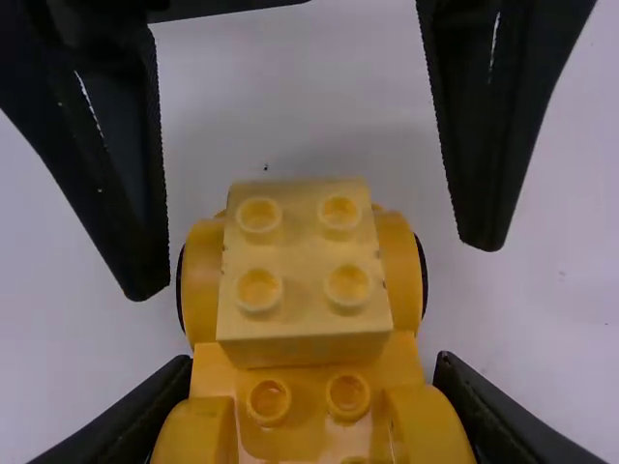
* **depth order the point at (453, 438) vs the point at (583, 98) - farther:** The point at (583, 98)
* **extra camera distance the point at (577, 272) compared to the point at (134, 392):** 46 mm
* **d_depth(the point at (313, 133), the point at (364, 333)):** 86 mm
* **Distance (the point at (134, 392), the point at (364, 333)):** 46 mm
* **estimated depth of the point at (356, 172):** 144 mm
